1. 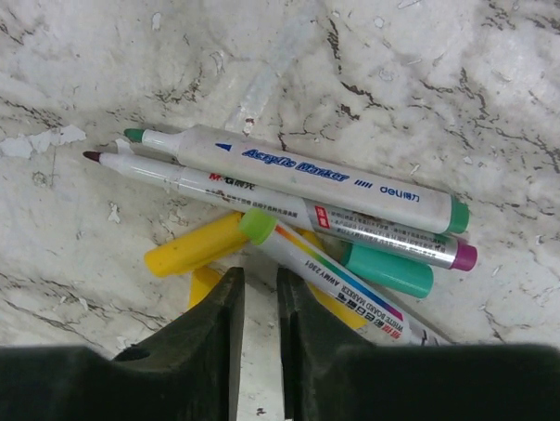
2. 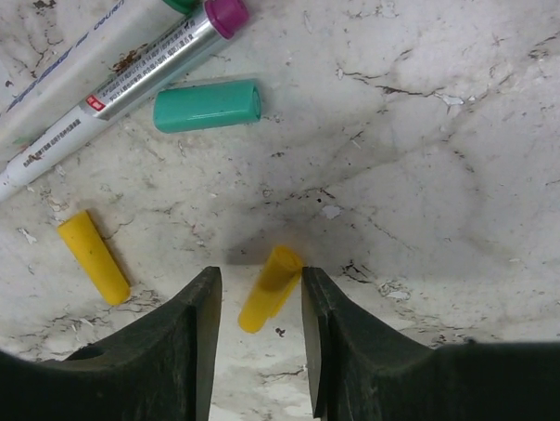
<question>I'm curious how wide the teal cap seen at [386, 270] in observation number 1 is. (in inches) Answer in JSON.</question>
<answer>{"result_in": 0.4}</answer>
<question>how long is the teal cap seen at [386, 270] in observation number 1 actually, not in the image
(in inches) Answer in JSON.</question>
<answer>{"result_in": 1.3}</answer>
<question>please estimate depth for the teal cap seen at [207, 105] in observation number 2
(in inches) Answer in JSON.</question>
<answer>{"result_in": 4.6}</answer>
